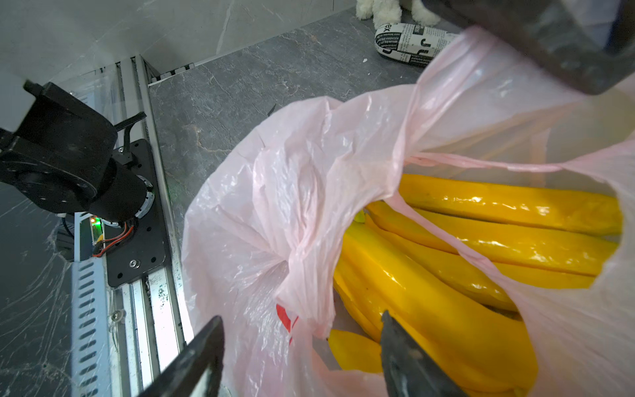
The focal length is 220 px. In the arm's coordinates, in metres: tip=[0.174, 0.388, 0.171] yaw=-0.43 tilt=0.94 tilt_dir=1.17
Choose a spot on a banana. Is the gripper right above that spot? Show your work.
Banana: at (563, 210)
Where the gripper would land: (312, 323)
Offset right in the image ≈ 0.168 m
Offset up in the image ≈ 0.063 m
Image right, in the arm's axes = (cos(yaw), sin(yaw)) = (cos(-0.43), sin(-0.43)) = (0.909, -0.417)
Image up, in the arm's axes = (-sin(yaw), cos(yaw)) = (0.417, 0.909)
Move = offset right × image right + offset up × image up = 0.168 × (0.909, -0.417) + 0.063 × (0.417, 0.909) = (0.179, -0.013) m
Goal = tip + move = (0.174, 0.388) + (0.179, -0.013) = (0.353, 0.375) m
Length of the move = √(0.179² + (-0.013)²) = 0.179 m
Lined up (within 0.02 m)? 0.179 ≥ 0.02, so no
